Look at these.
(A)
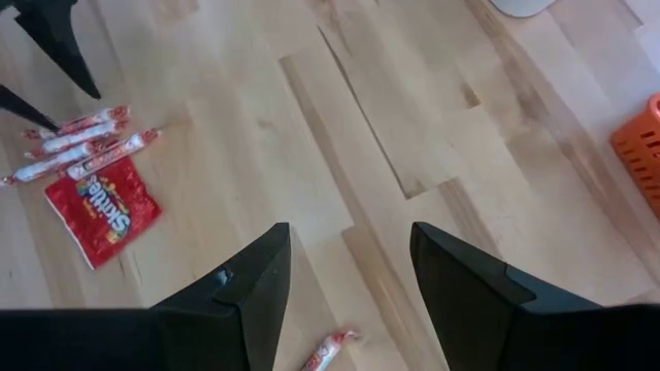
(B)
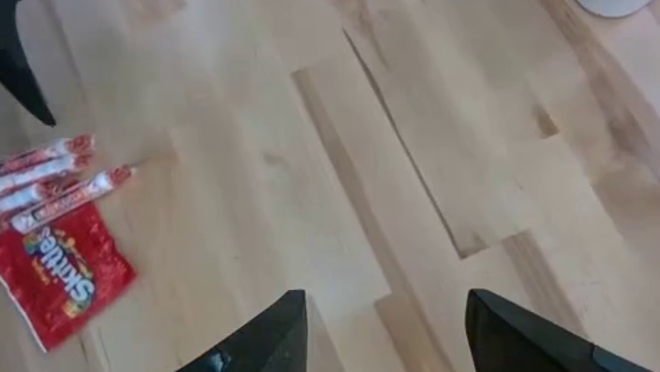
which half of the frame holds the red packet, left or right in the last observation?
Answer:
Left.
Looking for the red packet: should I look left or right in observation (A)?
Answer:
Left.
